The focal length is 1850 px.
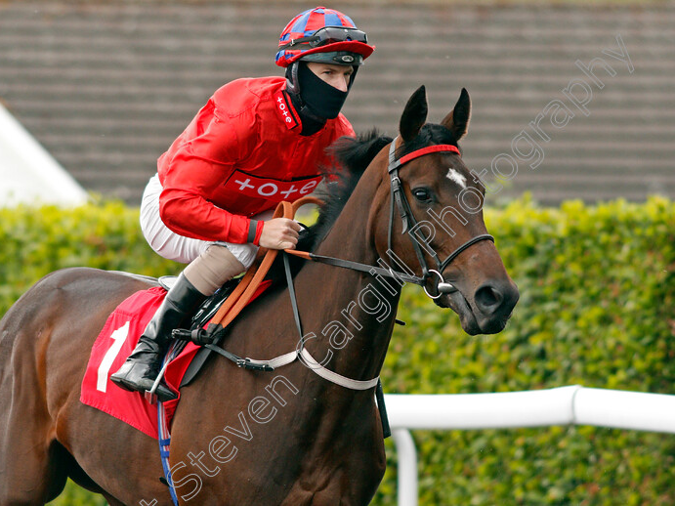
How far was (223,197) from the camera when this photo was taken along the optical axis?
740 cm

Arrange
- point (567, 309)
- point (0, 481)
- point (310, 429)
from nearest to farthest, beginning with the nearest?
1. point (310, 429)
2. point (0, 481)
3. point (567, 309)

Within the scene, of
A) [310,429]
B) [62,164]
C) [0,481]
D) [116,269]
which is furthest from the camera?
[62,164]

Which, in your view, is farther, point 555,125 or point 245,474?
point 555,125

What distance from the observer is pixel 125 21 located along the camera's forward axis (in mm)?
23028

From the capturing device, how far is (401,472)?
8.14 meters

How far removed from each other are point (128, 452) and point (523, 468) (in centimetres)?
362

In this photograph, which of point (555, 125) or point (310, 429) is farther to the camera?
point (555, 125)

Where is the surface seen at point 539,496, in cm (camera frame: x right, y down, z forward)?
(111, 134, 1021)

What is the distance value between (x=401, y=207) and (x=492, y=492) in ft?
15.9

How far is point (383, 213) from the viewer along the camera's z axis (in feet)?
20.2

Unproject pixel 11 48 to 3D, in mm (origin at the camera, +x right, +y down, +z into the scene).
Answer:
(-3924, -2462, 22229)

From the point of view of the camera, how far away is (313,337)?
6456 millimetres

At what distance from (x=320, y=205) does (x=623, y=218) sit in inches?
138

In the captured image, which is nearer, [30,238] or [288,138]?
[288,138]

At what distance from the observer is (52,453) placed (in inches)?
321

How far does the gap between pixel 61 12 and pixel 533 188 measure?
7345 mm

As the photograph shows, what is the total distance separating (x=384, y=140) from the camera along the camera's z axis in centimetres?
665

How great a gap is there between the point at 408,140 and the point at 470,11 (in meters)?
17.3

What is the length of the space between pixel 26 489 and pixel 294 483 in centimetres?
215

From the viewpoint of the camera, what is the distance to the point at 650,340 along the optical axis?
9672 mm

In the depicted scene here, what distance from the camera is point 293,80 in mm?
6854

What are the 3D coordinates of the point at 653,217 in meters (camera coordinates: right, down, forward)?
(1.67, -0.19, 9.80)
